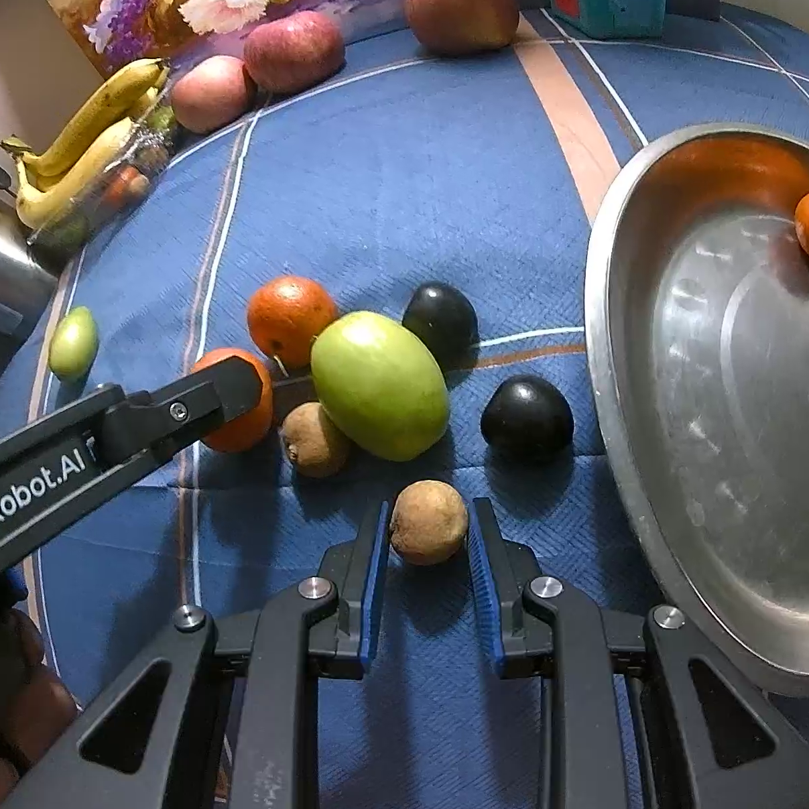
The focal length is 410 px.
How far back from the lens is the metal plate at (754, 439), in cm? approximately 11.7cm
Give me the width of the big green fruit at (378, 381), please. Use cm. approximately 3.8cm
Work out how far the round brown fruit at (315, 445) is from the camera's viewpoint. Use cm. approximately 13.7cm
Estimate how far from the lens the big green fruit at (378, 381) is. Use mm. approximately 121mm
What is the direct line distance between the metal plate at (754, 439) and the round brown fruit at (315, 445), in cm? approximately 16.2cm
